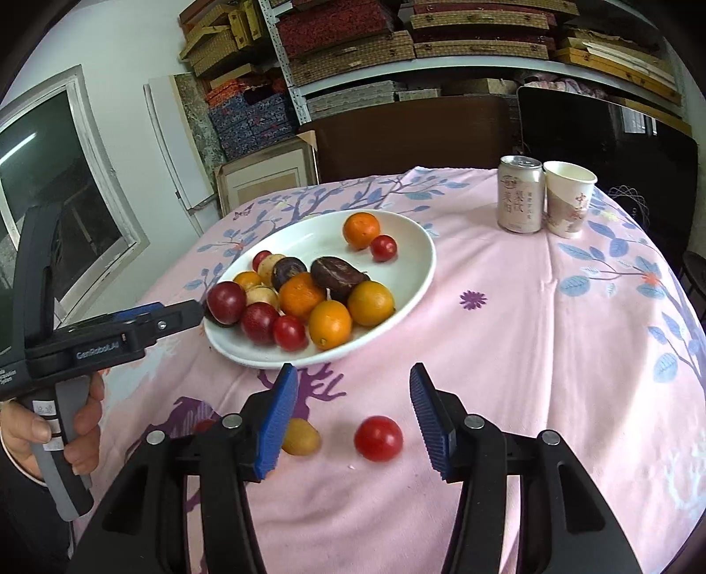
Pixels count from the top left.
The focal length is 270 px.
Would the horizontal pixel coordinate of the centre be smaller than that of the paper cup? Answer: yes
If the small red tomato @ (383, 247) were packed so it is in the same image column as the paper cup, would that mean pushing it left? Answer: no
